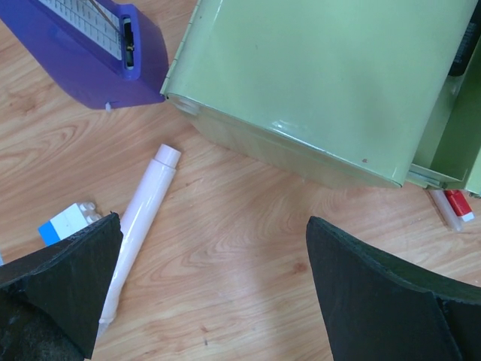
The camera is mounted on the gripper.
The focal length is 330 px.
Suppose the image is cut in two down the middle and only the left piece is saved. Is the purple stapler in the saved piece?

yes

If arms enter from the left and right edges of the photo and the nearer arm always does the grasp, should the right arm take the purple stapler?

no

